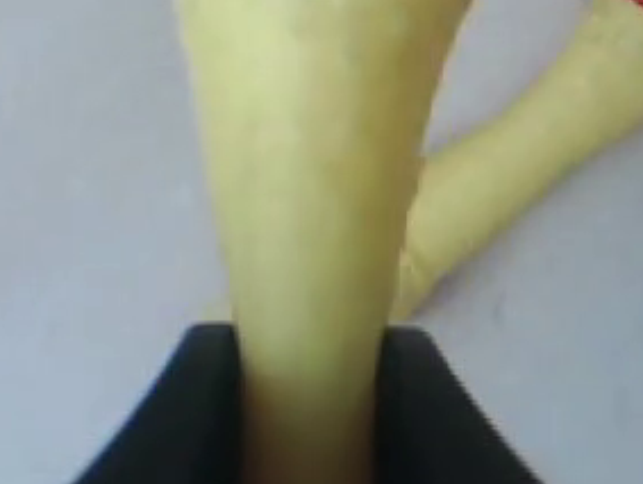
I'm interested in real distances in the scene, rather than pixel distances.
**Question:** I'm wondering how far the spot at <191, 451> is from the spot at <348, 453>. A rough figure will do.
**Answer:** That's roughly 2 cm.

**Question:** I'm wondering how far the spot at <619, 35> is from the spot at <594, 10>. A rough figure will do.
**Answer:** That's roughly 1 cm.

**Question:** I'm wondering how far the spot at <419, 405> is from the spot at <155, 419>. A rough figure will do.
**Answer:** That's roughly 2 cm.

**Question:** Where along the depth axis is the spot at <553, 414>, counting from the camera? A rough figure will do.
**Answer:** Its depth is about 32 cm.

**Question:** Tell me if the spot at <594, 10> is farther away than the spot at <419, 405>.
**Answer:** Yep.

